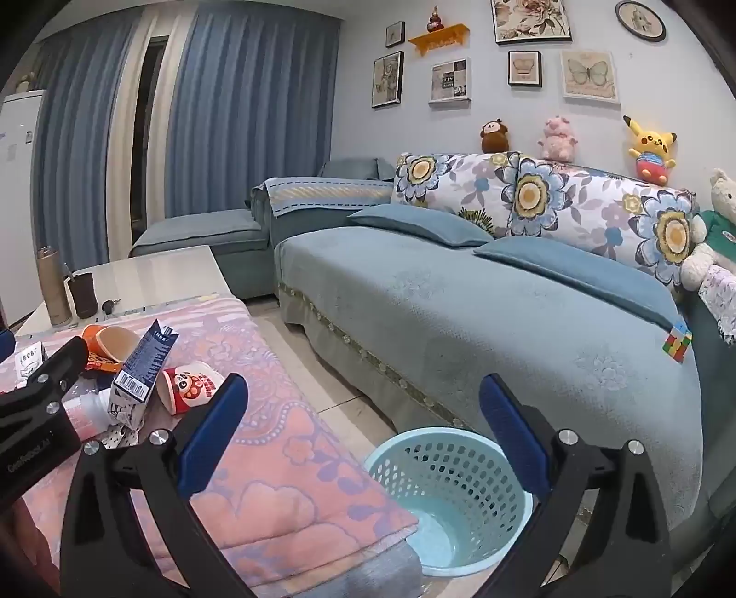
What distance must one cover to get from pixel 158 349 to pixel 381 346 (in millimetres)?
520

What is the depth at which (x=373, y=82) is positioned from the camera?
5.690 feet

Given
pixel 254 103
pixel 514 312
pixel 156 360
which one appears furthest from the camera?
pixel 254 103

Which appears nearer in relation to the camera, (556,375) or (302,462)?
(302,462)

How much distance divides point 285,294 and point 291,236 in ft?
0.818

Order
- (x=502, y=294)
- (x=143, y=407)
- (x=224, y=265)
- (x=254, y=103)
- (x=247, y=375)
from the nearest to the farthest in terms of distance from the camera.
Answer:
(x=143, y=407) → (x=247, y=375) → (x=502, y=294) → (x=224, y=265) → (x=254, y=103)

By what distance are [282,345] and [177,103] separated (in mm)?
2163

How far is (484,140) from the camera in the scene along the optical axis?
1.156 m

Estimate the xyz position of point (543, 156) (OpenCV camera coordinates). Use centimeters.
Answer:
(76.5, -62.3, 93.8)

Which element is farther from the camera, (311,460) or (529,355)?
(529,355)

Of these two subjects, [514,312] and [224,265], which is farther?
[224,265]

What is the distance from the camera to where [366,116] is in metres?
1.920

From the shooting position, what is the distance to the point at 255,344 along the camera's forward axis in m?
0.403

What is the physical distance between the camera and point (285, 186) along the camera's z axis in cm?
117.2

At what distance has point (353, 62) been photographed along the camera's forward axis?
1.874 m

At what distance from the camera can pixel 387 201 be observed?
1465 mm

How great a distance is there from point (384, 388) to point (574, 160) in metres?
1.206

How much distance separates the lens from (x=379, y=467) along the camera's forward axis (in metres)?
0.401

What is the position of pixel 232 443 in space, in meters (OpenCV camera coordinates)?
(-0.133, 0.141, 0.231)

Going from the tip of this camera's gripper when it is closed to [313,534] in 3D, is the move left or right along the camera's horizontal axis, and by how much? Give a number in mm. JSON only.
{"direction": "left", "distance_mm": 42}

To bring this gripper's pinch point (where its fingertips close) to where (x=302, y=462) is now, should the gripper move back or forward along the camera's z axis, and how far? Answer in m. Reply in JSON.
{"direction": "forward", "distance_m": 0.095}

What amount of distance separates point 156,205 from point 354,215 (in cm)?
171.8

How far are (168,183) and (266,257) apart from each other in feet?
4.379

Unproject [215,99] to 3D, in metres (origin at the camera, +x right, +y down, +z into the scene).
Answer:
(-1.254, -1.662, 1.646)

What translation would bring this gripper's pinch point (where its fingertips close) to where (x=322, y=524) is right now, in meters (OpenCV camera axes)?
(-0.035, 0.137, 0.038)

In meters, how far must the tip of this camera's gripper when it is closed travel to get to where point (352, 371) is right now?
0.739

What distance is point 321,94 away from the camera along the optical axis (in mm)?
2147
